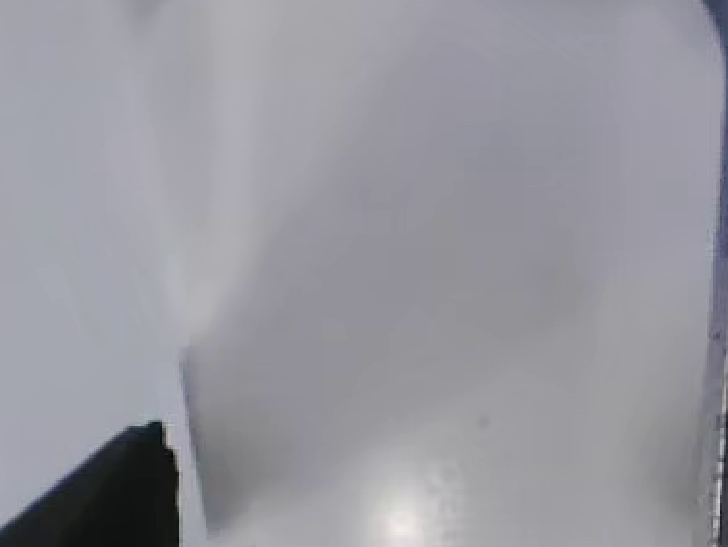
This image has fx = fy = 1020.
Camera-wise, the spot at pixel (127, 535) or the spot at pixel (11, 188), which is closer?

the spot at pixel (127, 535)

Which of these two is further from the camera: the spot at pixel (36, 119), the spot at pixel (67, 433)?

the spot at pixel (67, 433)

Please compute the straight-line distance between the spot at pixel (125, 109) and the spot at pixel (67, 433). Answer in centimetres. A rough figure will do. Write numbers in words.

six centimetres

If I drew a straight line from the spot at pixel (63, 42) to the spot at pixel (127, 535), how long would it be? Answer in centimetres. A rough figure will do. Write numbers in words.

seven centimetres

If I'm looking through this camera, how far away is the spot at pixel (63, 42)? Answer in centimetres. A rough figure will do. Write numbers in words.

fourteen centimetres

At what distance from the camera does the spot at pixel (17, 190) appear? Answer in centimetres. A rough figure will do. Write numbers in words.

fifteen centimetres

